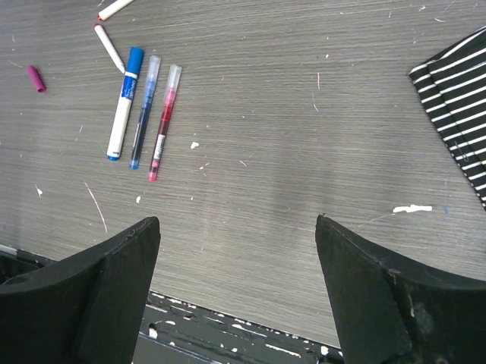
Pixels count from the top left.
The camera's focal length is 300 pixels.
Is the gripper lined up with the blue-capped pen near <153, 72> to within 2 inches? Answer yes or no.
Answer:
no
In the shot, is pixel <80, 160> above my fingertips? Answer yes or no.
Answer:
Yes.
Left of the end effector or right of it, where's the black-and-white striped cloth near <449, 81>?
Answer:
Easy: right.
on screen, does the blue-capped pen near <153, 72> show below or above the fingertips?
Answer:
The blue-capped pen near <153, 72> appears above the fingertips in the image.
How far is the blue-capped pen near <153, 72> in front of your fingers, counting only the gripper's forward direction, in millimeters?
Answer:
That'd be 254 millimeters.
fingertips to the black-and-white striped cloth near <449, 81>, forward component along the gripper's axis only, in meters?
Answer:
That'd be 0.146 meters.
